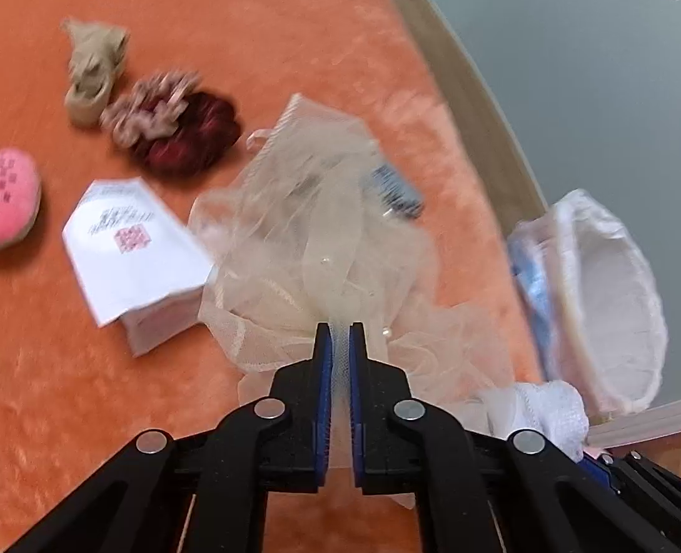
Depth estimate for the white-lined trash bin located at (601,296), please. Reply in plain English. Maybe 448 mm.
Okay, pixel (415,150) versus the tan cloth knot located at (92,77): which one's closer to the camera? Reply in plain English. The tan cloth knot located at (92,77) is closer.
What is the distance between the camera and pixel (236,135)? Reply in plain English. Estimated at 244 mm.
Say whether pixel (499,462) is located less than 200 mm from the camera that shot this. Yep
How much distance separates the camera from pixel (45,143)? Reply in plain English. Maybe 204 mm.
